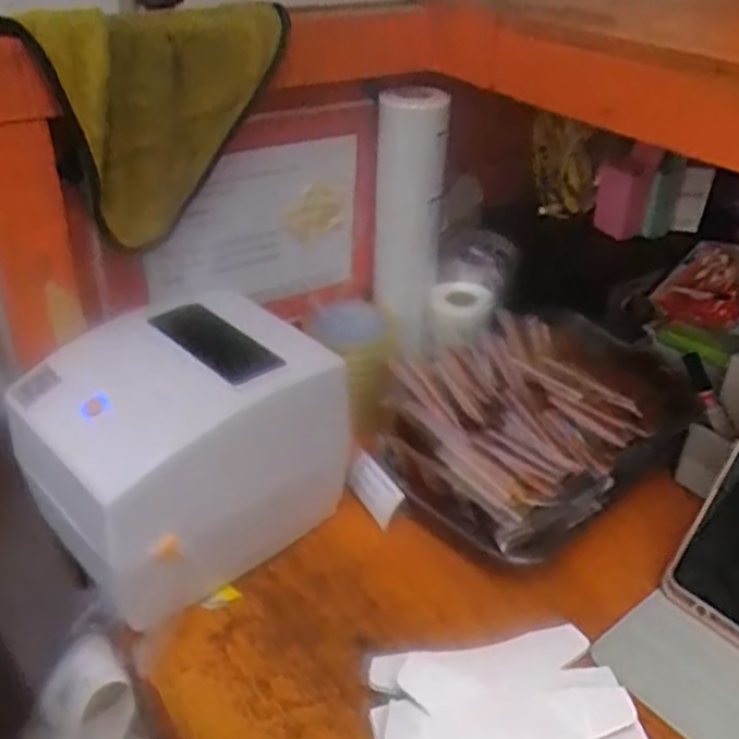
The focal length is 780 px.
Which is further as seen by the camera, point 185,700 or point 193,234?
point 193,234

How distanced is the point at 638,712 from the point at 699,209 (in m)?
0.54

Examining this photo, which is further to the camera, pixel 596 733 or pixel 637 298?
pixel 637 298

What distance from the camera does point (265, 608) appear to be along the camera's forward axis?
2.014 ft

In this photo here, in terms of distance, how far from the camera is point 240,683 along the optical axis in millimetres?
559

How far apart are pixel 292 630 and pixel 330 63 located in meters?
0.49

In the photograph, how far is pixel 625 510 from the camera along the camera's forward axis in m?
0.71

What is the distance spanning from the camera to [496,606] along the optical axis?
63.1 centimetres

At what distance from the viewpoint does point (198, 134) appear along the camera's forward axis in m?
0.62

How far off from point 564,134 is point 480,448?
379 millimetres

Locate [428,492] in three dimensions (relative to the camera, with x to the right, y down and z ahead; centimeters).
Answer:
(5.1, 10.5, 67.1)

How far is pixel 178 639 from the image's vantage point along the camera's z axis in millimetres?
586

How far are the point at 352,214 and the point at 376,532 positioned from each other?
0.33m

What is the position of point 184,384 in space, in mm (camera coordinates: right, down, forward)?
(-141, 11, 597)

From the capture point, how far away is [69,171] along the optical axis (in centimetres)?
61.2

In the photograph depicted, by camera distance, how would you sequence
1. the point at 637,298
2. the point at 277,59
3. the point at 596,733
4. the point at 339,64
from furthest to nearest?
the point at 637,298 → the point at 339,64 → the point at 277,59 → the point at 596,733

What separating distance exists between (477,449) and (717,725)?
25.0cm

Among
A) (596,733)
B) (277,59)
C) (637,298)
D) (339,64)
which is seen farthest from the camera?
(637,298)

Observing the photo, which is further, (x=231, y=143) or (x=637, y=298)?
(x=637, y=298)

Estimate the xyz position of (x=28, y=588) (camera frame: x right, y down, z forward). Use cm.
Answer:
(-47.5, 30.5, 109.0)

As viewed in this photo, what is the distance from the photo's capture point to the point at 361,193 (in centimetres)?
79.2

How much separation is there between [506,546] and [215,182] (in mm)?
392

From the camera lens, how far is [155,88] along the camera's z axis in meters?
0.59
